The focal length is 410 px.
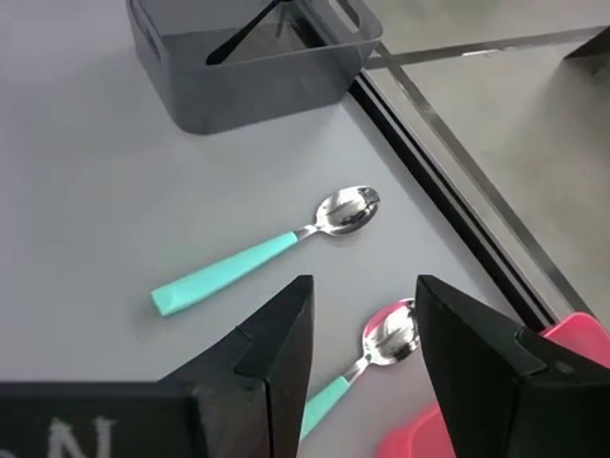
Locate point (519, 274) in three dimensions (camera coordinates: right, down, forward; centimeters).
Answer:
(19.1, 4.0, 35.4)

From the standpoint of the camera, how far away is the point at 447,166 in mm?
1652

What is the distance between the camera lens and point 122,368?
0.845 ft

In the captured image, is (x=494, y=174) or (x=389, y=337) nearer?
(x=389, y=337)

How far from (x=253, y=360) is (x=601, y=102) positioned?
289.3 cm

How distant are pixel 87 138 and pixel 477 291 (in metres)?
0.342

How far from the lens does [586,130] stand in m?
2.063

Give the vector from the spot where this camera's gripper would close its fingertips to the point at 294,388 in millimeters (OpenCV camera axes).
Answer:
(-21, 11, -33)

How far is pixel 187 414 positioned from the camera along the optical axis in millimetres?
35

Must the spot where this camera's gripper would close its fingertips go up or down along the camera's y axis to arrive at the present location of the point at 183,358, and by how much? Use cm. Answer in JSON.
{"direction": "down", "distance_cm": 6.4}

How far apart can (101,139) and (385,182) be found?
240mm

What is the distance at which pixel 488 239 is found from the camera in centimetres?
36.6

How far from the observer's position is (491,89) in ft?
6.543

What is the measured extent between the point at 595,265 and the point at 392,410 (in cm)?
175.7

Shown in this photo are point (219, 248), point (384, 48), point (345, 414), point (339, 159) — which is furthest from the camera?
point (384, 48)

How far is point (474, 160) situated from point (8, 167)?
170.5cm

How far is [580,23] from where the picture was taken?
8.638 ft

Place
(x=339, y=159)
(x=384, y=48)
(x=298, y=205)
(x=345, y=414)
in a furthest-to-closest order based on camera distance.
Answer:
(x=384, y=48), (x=339, y=159), (x=298, y=205), (x=345, y=414)

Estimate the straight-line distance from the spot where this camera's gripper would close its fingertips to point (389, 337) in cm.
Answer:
20.1

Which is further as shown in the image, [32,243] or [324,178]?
[324,178]

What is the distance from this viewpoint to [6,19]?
362 millimetres

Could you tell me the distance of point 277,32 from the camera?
17.78 inches

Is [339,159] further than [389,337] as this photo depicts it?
Yes

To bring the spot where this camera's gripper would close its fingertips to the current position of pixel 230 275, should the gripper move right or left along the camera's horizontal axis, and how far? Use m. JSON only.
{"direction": "left", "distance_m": 0.070}

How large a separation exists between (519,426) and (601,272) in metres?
1.961

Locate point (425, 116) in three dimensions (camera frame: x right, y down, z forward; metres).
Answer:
(0.523, -0.489, 1.754)

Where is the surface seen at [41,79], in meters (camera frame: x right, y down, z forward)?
(-0.210, -0.119, 0.342)
